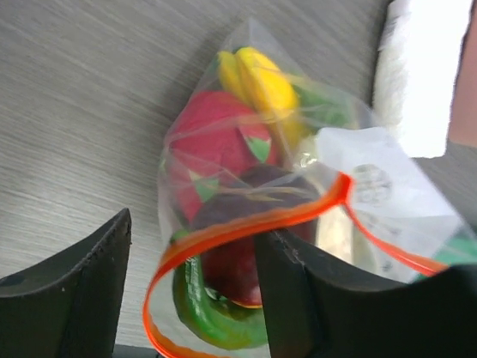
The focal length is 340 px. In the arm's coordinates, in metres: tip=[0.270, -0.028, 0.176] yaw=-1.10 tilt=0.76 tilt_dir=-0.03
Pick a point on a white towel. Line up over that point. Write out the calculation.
White towel: pixel (428, 13)
Spot straight below the gripper: (119, 158)
Error right in the image ≈ 0.306 m
Error up in the image ≈ 0.137 m
Image right, in the arm's axes = (cos(yaw), sin(yaw)) = (cos(-1.10), sin(-1.10)) = (0.454, -0.891)
Image up, in the arm's axes = (-sin(yaw), cos(yaw)) = (0.891, 0.454)
Move = error right × image right + error up × image up = 0.306 × (0.454, -0.891) + 0.137 × (0.891, 0.454) = (0.261, -0.210) m
Goal = tip + move = (0.270, -0.028) + (0.261, -0.210) = (0.531, -0.238) m
Distance to move = √(0.261² + (-0.210)²) = 0.335 m
Lined up already (within 0.02 m)? 0.335 ≥ 0.02, so no
